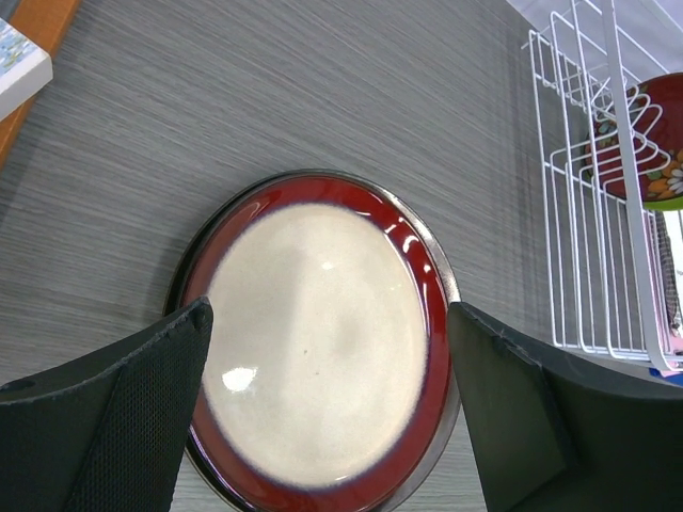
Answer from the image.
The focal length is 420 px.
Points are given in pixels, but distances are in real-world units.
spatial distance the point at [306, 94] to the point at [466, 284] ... 0.213 m.
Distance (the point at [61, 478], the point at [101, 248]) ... 0.184 m.
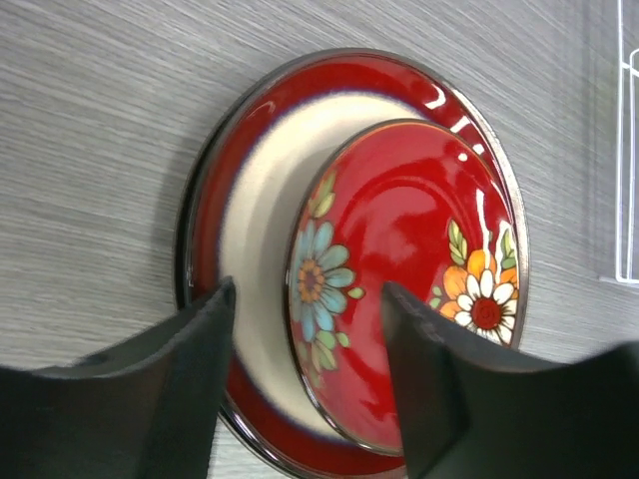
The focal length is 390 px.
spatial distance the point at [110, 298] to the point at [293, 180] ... 0.093 m.
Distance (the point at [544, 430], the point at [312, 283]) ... 0.118 m.
